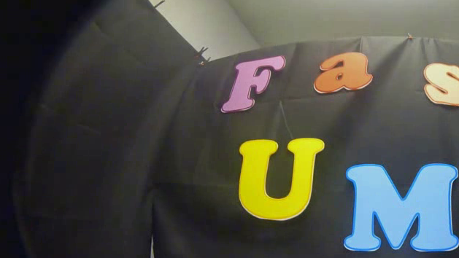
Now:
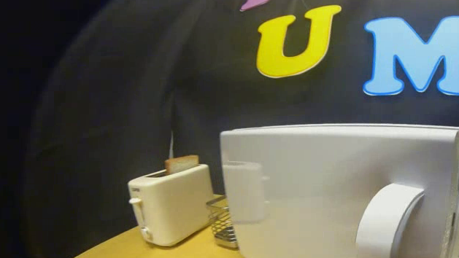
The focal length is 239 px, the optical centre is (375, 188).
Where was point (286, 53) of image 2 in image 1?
[269, 192]
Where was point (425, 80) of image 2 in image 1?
[400, 238]
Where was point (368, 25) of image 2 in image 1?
[349, 172]
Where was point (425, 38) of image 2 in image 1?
[402, 194]
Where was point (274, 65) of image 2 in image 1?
[257, 204]
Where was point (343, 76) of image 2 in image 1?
[325, 224]
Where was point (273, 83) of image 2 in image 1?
[257, 220]
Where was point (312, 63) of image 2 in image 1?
[295, 211]
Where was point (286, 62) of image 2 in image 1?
[269, 203]
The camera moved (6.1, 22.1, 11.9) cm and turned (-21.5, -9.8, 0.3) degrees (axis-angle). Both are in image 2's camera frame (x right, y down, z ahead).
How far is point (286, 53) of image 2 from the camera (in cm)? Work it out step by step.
Match in image 1: (269, 192)
Lens distortion: too large to triangulate
Depth by eye ≈ 59.0 cm
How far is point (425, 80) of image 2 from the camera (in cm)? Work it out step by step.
Match in image 1: (400, 238)
Lens distortion: too large to triangulate
Depth by eye ≈ 54.1 cm
